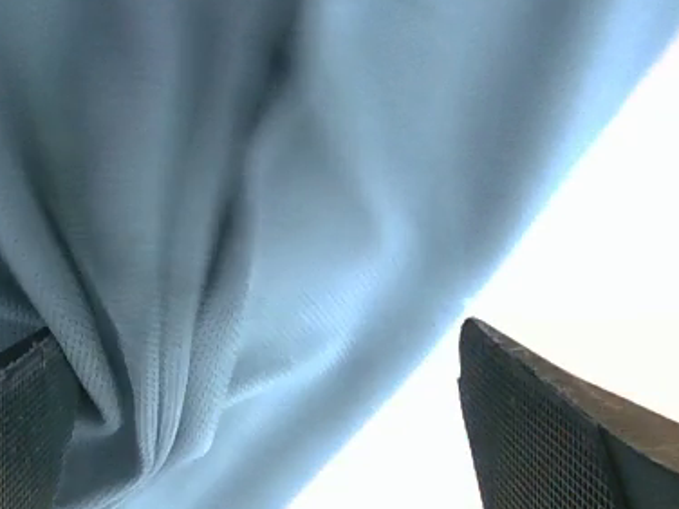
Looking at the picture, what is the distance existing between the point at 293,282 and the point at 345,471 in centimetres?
11.4

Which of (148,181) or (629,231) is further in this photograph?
(629,231)

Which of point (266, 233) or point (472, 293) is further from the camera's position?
point (472, 293)

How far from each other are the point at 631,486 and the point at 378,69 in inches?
3.24

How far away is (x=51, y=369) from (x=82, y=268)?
0.019 metres

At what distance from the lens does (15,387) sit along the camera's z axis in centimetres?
10.3

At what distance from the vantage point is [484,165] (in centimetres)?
15.8

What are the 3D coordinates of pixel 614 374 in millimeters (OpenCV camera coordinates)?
(105, 46, 281)

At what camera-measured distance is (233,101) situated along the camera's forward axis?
123mm

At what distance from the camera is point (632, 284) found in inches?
9.27

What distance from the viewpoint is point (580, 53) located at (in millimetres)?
144

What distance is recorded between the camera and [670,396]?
32.1cm

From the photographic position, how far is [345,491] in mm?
256

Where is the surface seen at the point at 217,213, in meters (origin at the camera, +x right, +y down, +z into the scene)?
(-0.024, -0.008, 0.134)

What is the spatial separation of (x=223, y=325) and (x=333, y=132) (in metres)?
0.046

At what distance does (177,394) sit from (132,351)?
0.018 metres

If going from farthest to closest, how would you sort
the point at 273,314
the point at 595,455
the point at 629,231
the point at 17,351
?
the point at 629,231 → the point at 273,314 → the point at 17,351 → the point at 595,455

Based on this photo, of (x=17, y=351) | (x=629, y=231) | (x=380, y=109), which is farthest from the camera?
(x=629, y=231)

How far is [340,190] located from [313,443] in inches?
3.39

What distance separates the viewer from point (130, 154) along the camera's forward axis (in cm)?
11.6

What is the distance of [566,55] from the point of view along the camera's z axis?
0.144m

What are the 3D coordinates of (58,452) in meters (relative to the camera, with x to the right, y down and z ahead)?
(-0.051, 0.036, 0.125)

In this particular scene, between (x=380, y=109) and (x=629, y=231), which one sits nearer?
(x=380, y=109)
